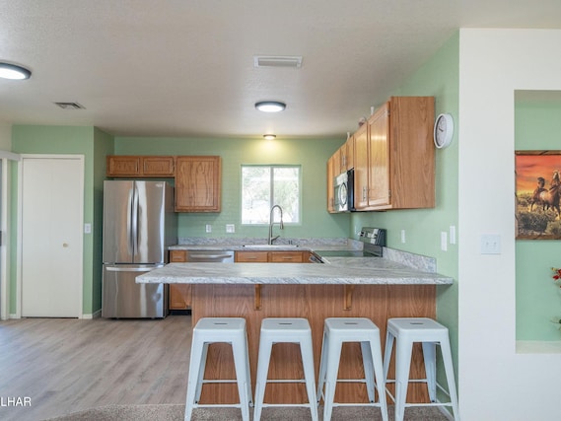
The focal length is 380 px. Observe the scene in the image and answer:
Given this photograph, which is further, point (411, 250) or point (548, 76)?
point (411, 250)

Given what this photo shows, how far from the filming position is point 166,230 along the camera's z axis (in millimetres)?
4815

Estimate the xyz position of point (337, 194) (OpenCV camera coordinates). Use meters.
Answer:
(0.67, -0.18, 4.42)

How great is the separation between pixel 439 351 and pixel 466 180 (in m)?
1.09

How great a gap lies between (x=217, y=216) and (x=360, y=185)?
271 centimetres

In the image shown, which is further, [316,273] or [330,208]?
[330,208]

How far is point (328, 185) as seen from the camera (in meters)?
5.19

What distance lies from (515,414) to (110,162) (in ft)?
16.5

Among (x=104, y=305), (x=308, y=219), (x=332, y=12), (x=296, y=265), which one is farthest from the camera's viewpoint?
(x=308, y=219)

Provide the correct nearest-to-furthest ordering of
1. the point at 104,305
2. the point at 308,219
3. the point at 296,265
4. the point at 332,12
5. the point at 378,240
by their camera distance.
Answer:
the point at 332,12 < the point at 296,265 < the point at 378,240 < the point at 104,305 < the point at 308,219

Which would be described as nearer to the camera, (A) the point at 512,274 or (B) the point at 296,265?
(A) the point at 512,274

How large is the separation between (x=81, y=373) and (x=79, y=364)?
0.73 ft

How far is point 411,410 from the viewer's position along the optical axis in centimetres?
248

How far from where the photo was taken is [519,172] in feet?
7.82

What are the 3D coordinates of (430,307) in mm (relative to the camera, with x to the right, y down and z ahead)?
(988, 637, 2510)

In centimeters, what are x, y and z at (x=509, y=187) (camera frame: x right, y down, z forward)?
(134, -13, 224)

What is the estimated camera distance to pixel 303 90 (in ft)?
11.0

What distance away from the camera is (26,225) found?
4655mm

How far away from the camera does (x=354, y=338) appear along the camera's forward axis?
215 centimetres

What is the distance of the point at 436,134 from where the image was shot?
8.06ft

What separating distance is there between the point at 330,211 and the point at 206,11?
3.39m

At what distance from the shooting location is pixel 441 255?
243 centimetres

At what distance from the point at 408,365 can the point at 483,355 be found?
0.47 metres
